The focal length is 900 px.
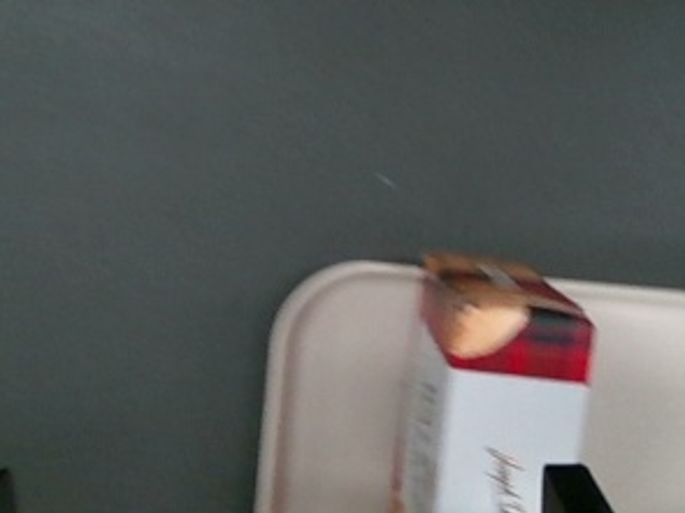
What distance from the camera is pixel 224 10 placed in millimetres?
302

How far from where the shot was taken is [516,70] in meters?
0.319

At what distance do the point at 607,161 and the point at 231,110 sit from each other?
0.139 meters

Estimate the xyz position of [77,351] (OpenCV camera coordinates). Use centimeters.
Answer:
(-9.5, 3.3, 32.5)

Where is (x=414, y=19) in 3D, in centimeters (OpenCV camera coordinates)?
(2.5, -8.3, 31.0)

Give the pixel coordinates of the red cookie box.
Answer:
[498,507]

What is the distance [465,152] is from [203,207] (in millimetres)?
95

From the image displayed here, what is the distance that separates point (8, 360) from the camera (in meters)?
0.327

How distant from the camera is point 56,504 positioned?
33.5 centimetres

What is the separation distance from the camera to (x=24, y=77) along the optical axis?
30.5cm

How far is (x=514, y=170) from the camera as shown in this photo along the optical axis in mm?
326

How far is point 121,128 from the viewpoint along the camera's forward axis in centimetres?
30.7

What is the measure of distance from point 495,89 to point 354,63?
0.052 metres

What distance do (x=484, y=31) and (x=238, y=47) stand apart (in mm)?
87

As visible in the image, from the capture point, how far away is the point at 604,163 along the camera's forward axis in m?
0.331
